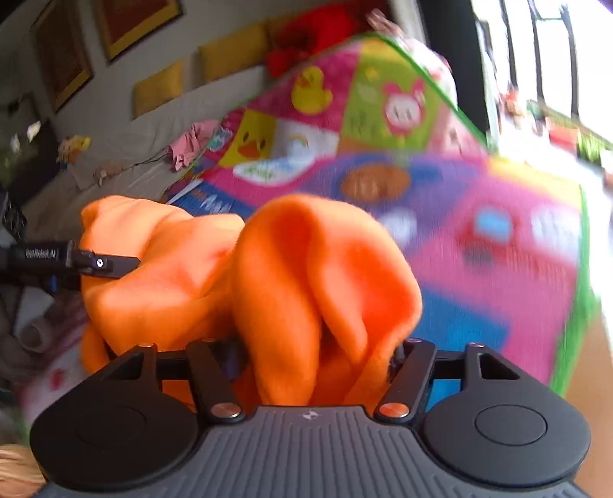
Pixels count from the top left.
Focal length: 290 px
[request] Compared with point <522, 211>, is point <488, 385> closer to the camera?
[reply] yes
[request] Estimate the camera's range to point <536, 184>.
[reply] 21.2cm
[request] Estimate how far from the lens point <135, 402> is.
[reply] 5.1cm
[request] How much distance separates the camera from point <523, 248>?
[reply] 16.6cm
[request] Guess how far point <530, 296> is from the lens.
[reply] 13.8cm
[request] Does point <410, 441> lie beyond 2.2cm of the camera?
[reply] yes
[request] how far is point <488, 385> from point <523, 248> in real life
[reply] 16.0cm
